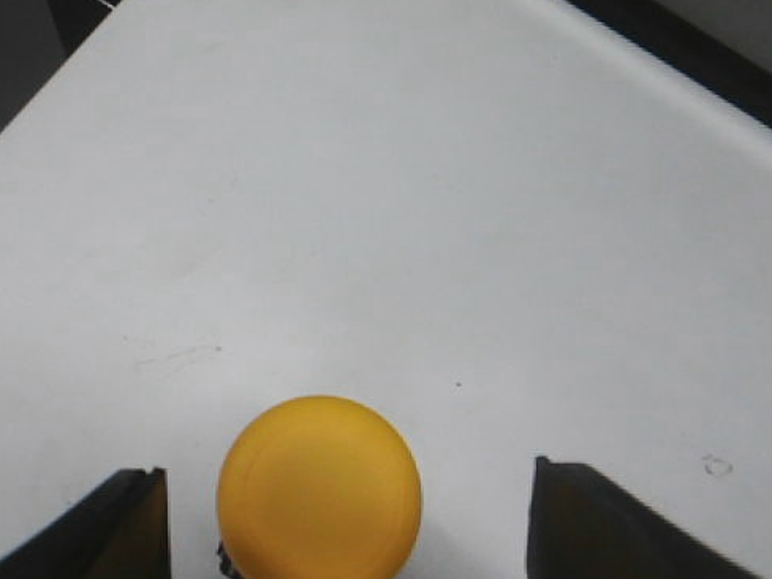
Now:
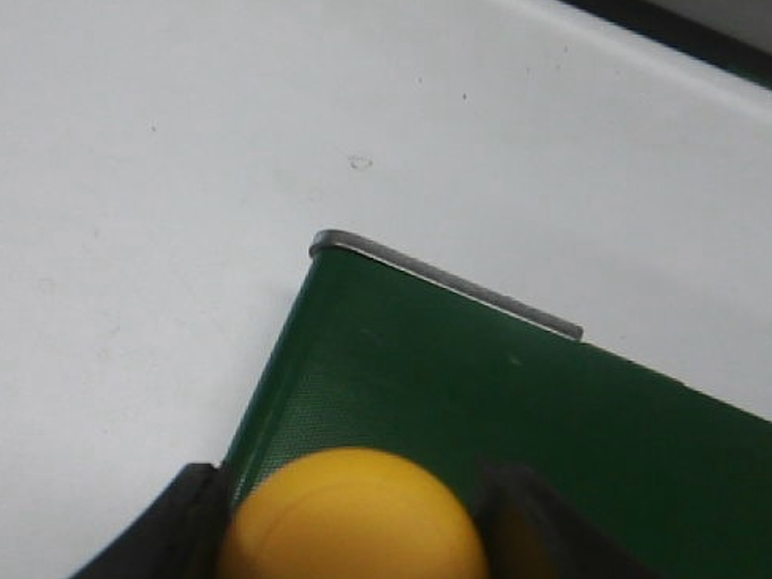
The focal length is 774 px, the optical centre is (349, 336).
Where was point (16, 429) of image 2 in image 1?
out of view
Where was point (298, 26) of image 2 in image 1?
[646, 260]
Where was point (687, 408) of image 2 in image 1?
out of view
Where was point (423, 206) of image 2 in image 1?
out of view
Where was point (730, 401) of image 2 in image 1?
out of view
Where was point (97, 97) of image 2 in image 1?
[392, 332]
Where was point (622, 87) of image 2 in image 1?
out of view
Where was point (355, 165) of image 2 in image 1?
[709, 471]
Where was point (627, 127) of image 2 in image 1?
out of view
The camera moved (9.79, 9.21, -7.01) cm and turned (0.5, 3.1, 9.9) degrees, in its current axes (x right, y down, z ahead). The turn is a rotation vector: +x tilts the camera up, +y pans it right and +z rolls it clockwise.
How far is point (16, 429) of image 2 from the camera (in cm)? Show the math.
In image 1: out of view, so can't triangulate
Estimated depth: about 26.0 cm
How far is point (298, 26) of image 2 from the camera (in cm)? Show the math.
In image 1: (646, 260)
Lens distortion: small
With the camera's turn undone = (646, 260) rotated by (-0.5, -3.1, -9.9) degrees = (582, 223)
Parallax in x = 582 - 298 = 284 px
Pixels from centre = 582 - 349 = 233 px
Depth = (focal length * move right - pixels from centre * move ahead) / parallax = (774 * 9.79 - 233 * (-7.01)) / 284 = (7577.46 - (-1633.33)) / 284 = 9210.79 / 284 = 32.4 cm
